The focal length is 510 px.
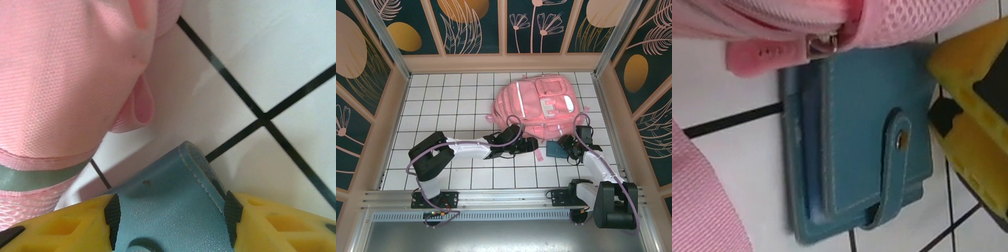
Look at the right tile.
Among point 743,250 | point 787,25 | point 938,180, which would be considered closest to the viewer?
point 787,25

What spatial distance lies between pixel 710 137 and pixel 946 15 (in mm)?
86

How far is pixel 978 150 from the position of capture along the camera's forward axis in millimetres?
258

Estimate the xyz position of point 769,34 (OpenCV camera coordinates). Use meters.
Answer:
(-0.019, -0.024, 0.134)

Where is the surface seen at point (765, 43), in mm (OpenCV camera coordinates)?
(-24, -26, 162)

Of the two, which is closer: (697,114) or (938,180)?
(697,114)

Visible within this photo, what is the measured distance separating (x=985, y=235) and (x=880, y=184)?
0.550ft

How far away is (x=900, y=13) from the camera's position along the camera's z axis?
153mm

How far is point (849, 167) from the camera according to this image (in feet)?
0.67

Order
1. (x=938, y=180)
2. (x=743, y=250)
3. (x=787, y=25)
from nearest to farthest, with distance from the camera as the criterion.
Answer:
(x=787, y=25) < (x=743, y=250) < (x=938, y=180)

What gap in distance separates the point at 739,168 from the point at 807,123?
0.03m

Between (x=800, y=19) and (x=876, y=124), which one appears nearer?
(x=800, y=19)

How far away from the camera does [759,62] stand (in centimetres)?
16.6

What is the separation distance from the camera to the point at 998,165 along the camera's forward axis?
254mm

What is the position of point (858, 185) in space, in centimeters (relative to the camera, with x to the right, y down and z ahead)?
(0.7, 2.4, 21.0)

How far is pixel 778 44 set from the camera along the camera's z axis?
0.16 m

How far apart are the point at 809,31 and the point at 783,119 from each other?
5.6 cm

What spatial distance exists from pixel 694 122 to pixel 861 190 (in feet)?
0.26

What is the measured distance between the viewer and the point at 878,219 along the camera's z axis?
22.6 cm

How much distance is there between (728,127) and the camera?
17.3 centimetres

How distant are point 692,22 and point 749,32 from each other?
1.9 cm

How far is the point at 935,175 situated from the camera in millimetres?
299
